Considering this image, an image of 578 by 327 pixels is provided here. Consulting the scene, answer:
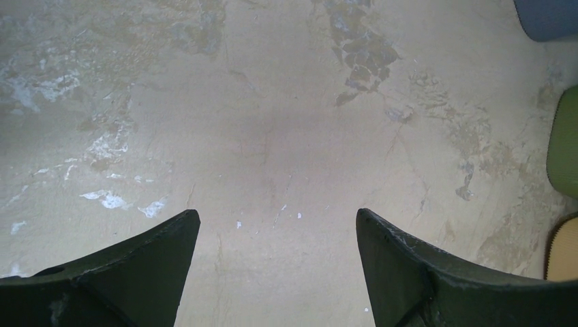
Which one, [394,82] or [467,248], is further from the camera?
[467,248]

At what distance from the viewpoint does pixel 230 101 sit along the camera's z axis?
1.028 feet

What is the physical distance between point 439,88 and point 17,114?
482mm

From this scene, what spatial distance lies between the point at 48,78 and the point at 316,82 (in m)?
0.26

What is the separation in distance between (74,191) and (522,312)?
0.32 metres

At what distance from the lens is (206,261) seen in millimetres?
311

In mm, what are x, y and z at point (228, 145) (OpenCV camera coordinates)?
(-69, -23, 315)

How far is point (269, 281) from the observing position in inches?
13.30

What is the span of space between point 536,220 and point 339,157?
413 millimetres

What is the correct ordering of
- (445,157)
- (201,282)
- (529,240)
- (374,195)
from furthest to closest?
(529,240), (445,157), (374,195), (201,282)

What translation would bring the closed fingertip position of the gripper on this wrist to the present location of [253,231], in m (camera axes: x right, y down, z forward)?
(-0.037, 0.049, 0.180)

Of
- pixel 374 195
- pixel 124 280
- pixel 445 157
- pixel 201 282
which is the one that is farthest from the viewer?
pixel 445 157

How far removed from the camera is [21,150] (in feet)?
0.82

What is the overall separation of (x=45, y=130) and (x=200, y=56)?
0.15 meters

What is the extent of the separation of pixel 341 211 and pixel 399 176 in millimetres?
100

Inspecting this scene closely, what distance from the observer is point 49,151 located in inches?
10.15

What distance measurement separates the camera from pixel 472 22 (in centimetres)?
43.7

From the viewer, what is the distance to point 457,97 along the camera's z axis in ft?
1.42

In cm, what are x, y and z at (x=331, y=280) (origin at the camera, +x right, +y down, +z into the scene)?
(4.8, 14.3, 36.7)

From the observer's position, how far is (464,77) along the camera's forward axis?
0.43m

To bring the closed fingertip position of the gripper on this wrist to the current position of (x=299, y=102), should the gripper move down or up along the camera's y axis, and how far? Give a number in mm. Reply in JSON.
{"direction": "up", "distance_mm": 98}

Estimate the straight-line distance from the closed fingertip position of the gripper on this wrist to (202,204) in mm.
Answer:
183

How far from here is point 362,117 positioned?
37.4 centimetres

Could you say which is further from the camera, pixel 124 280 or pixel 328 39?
pixel 328 39

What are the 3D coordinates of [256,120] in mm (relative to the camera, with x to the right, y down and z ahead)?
(-40, -50, 325)

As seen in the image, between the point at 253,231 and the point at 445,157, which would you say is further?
the point at 445,157

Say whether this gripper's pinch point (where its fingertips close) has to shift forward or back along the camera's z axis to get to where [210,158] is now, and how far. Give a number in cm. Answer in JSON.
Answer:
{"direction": "forward", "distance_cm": 16.0}
